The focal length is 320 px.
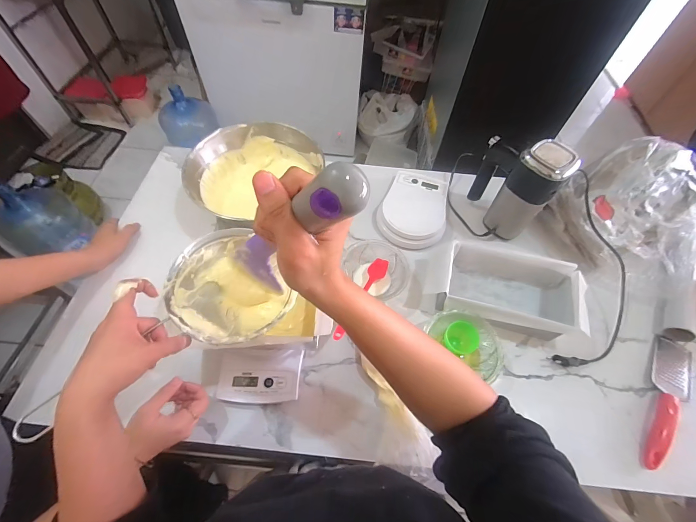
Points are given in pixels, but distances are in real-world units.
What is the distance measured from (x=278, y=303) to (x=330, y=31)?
142.2 cm

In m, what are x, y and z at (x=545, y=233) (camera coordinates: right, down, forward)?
(0.413, -0.056, 0.662)

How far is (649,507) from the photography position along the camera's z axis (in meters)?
0.688

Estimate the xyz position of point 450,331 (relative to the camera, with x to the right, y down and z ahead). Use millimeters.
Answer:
(178, 123, 547)

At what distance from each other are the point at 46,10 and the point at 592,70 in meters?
2.594

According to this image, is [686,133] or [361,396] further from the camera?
[686,133]

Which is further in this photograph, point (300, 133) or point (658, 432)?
point (300, 133)

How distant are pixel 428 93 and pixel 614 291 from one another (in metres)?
1.528

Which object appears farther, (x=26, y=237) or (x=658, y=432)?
(x=26, y=237)

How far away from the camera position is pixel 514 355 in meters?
0.525

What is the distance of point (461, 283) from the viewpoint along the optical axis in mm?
586

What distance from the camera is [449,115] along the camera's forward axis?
4.385ft

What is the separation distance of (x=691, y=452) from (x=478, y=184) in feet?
2.428

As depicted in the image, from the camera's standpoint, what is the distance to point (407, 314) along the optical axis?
56.6cm

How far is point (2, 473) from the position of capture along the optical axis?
1.223 feet

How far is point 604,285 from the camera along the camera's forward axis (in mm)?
578

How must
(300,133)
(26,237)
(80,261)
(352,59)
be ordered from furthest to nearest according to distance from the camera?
(352,59)
(26,237)
(300,133)
(80,261)

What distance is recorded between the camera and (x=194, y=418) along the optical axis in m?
0.423

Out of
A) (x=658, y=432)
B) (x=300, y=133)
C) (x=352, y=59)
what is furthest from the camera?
(x=352, y=59)

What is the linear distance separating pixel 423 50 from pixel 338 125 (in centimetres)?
63.5

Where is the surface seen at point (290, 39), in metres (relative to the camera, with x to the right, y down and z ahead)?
(-0.259, -0.995, 1.418)

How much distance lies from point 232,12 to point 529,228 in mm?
1472

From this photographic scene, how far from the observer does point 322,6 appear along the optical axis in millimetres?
1296
